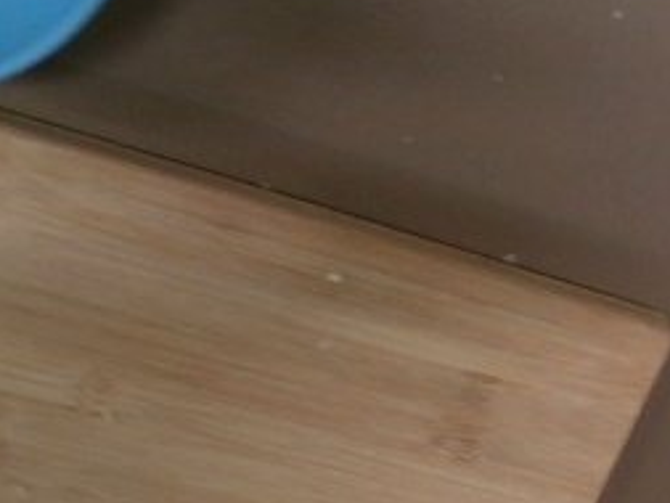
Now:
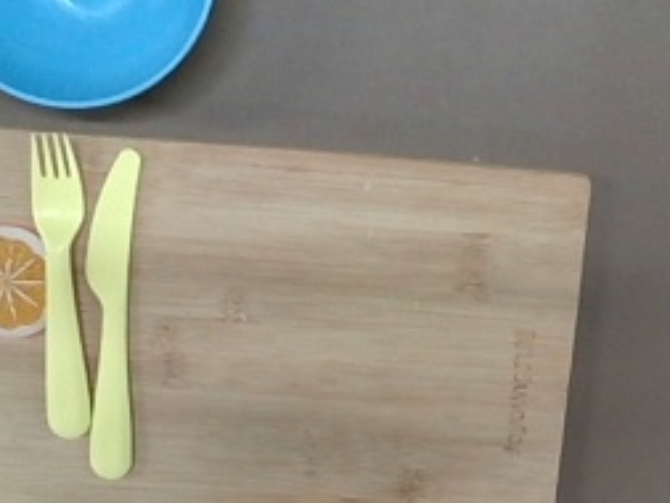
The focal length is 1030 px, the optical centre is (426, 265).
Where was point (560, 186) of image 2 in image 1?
[626, 337]
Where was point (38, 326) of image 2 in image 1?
out of view
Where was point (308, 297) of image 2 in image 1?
[209, 406]
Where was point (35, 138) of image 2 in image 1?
out of view
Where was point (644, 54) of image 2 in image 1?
out of view
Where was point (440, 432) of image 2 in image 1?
out of view
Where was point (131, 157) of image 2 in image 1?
out of view
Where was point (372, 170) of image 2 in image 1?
[347, 252]
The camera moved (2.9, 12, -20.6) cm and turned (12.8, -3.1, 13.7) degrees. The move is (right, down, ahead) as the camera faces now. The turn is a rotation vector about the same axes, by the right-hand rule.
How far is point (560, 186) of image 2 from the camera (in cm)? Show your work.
Match in image 1: (626, 337)
Lens distortion: small
With the camera's turn undone = (626, 337) rotated by (-12.8, 3.1, -13.7) degrees = (733, 516)
Disparity in y = 516 - 186 = 330 px
Pixels from centre = 516 - 265 = 251 px
Depth = (focal length * move down - pixels from centre * move ahead) / disparity = (1030 * 12 - 251 * (-20.6)) / 330 = (12360 - (-5170.6)) / 330 = 17530.6 / 330 = 53.1 cm
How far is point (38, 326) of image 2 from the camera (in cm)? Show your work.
Match in image 1: out of view, so can't triangulate
Depth by eye: about 52.7 cm
